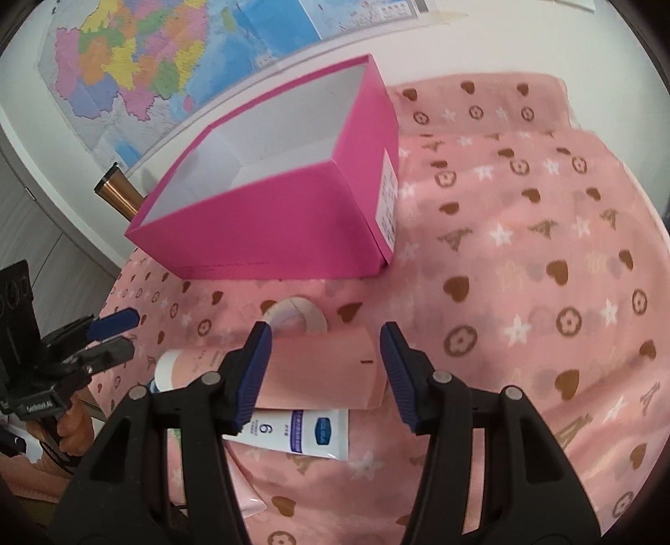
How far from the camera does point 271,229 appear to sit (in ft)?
0.54

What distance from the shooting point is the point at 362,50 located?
250 millimetres

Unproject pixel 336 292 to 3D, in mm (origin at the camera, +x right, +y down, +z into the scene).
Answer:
(8, 22, 198)

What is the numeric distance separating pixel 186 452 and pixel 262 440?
0.11 meters

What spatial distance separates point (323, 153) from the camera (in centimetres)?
32.8

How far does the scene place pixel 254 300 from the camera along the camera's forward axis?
0.23 meters

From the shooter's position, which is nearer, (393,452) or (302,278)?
(393,452)

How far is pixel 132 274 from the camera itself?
42.6 cm

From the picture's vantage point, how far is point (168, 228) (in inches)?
7.76

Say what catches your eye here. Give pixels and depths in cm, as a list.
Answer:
- open magenta cardboard box [268,218]: 15.5 cm
- blue label [323,431]: 12.8 cm
- beige tape roll [297,321]: 19.8 cm
- heart-patterned pink cloth [524,252]: 14.2 cm
- white cap [167,370]: 15.2 cm

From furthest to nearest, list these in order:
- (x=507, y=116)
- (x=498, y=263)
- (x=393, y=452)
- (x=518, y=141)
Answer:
(x=507, y=116), (x=518, y=141), (x=498, y=263), (x=393, y=452)

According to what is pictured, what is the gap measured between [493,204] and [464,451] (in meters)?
0.19

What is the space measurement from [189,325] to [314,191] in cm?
21.9

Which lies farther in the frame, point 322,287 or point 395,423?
point 322,287

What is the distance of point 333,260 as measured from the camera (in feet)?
0.60

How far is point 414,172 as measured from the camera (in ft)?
0.79

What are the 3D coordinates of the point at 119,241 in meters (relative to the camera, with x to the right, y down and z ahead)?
(-1.085, -0.114, 1.036)

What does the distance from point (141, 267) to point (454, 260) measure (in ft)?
1.73
